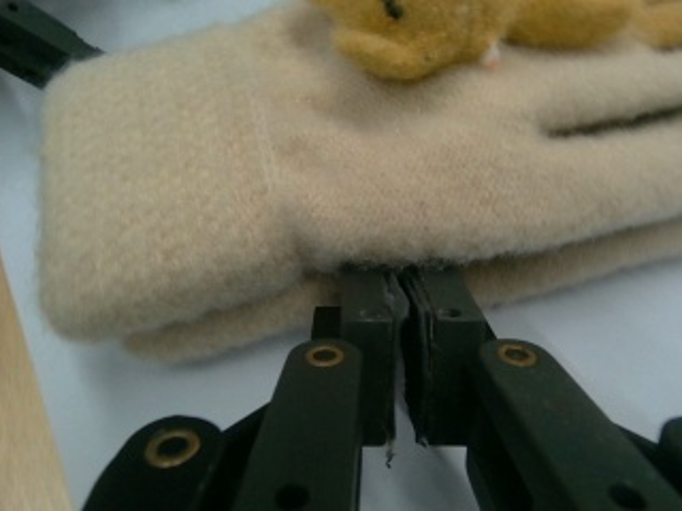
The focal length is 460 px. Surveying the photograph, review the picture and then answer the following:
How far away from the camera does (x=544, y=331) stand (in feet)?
0.316

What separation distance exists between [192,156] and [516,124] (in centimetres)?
6.1

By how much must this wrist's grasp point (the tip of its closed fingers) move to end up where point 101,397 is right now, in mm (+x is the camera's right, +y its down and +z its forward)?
(-70, 28, 1)

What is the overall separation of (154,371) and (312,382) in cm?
5.8

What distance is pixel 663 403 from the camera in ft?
0.291

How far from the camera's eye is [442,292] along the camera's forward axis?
3.17 inches

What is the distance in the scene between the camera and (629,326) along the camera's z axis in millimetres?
95

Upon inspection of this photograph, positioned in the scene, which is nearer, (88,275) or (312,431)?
(312,431)

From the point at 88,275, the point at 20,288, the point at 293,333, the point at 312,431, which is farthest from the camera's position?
the point at 20,288

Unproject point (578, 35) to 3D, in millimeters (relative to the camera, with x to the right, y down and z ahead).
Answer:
(50, -46, 95)

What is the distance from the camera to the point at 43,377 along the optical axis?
130mm

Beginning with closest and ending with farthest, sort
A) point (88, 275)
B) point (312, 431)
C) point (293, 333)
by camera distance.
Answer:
point (312, 431)
point (88, 275)
point (293, 333)

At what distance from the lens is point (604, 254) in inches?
3.90

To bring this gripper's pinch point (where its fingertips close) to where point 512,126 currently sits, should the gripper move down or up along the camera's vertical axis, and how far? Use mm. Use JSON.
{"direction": "up", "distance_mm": 31}

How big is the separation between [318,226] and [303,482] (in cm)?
4.5

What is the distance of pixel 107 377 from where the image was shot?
11.6 cm

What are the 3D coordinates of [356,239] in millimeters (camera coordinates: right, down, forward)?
(3, -3, 84)

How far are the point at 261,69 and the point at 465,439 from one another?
8.0 centimetres

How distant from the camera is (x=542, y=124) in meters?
0.089

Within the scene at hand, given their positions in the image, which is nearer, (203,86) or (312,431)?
(312,431)

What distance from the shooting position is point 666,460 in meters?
0.055

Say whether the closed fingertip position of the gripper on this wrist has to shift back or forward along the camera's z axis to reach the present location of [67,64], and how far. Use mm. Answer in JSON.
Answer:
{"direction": "forward", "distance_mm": 27}

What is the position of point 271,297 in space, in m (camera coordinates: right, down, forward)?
(-0.014, 0.009, 0.096)

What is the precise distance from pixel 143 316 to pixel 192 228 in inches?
0.73

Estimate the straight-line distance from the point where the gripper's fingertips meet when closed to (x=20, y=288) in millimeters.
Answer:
116

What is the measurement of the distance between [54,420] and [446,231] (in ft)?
0.376

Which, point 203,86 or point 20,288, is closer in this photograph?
point 203,86
